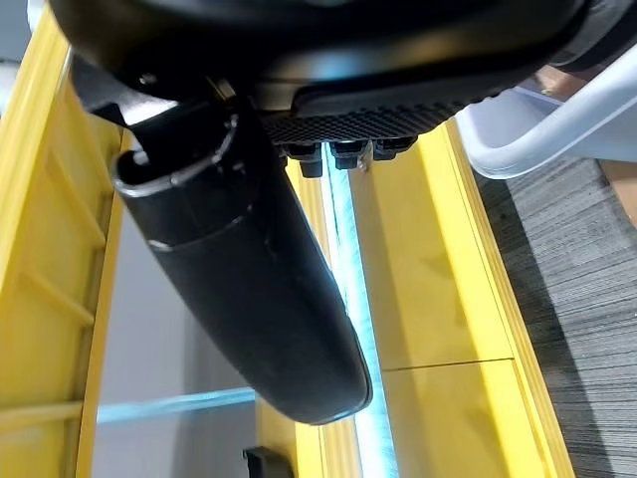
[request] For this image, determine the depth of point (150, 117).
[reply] It's 4.9 cm away.
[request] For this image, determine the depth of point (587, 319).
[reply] It's 59.6 cm away.
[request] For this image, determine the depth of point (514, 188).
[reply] It's 75.9 cm away.
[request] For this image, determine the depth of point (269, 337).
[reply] It's 7.4 cm away.
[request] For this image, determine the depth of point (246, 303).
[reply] It's 6.7 cm away.
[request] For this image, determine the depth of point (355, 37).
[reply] It's 4.5 cm away.
